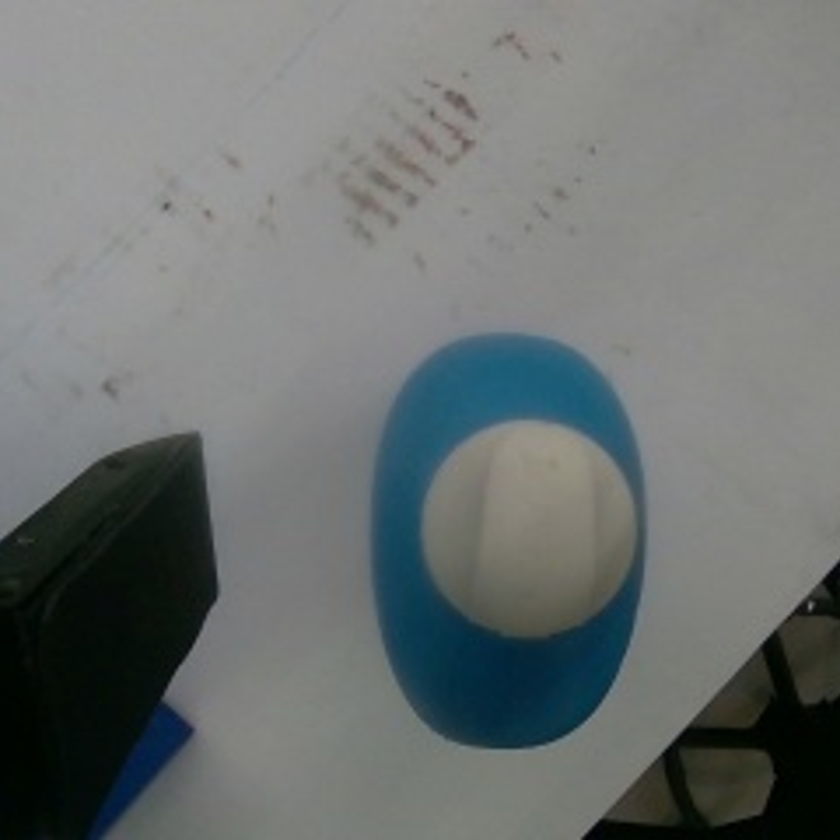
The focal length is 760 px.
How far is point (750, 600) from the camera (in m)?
0.304
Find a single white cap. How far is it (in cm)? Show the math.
Pixel: (530, 526)
Opposite edges: (453, 453), (604, 604)
Size in the image = √((604 − 453)² + (604 − 453)²) = 214 px
Physical size ≈ 3.2 cm
Distance from the camera = focal length × physical size ÷ size in the image = 760 × 3.2 ÷ 214 = 11.4 cm
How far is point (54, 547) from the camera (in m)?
0.071
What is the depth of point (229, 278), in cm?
30.2
